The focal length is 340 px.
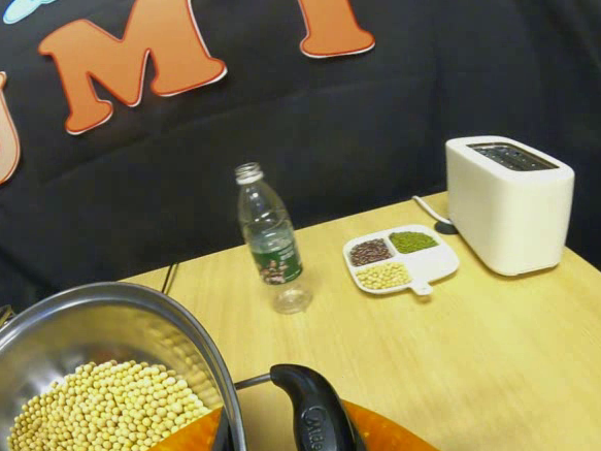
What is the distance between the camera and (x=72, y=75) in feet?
1.69

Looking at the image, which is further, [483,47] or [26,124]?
[483,47]

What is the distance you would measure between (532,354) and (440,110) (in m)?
0.64

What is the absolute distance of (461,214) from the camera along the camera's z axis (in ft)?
1.68

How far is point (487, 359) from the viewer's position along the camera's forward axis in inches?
12.00

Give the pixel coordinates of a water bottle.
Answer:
(271,238)

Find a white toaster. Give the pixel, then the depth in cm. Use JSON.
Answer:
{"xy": [508, 202], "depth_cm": 35.6}

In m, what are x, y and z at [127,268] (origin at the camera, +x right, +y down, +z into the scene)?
(-0.437, 0.115, 0.745)

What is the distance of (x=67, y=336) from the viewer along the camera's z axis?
206mm

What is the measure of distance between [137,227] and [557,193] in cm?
80.5

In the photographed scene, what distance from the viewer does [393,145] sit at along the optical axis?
729 millimetres

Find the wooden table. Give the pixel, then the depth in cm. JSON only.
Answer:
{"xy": [493, 368], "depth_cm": 29.1}

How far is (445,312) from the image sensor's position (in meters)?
0.39

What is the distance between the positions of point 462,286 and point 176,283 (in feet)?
1.68

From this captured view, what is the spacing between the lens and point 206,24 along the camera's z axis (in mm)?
538

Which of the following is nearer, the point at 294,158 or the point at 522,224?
the point at 522,224

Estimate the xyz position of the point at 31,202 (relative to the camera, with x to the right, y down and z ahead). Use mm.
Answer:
(-661, -90, 616)

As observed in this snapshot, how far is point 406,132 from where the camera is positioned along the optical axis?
720 millimetres

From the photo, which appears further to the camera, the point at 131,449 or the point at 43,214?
the point at 43,214

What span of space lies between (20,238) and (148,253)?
0.40 metres
